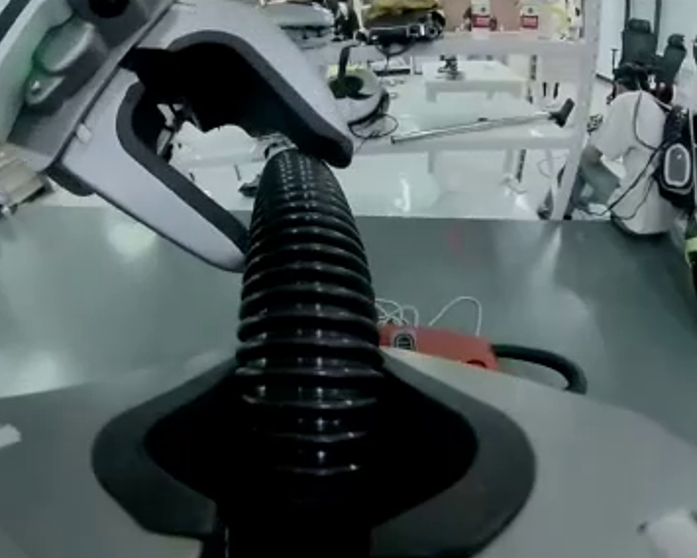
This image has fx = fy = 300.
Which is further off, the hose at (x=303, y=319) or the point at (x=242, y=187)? I think the point at (x=242, y=187).
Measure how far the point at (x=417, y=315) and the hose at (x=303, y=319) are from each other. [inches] Best guess: 37.0 inches.
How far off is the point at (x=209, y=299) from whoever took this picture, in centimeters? The point at (x=209, y=299) sits about 111.2 centimeters away.
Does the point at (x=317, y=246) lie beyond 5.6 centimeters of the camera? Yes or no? Yes.
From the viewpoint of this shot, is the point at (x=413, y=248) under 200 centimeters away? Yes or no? Yes.
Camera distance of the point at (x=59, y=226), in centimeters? That's 160.3 centimeters.
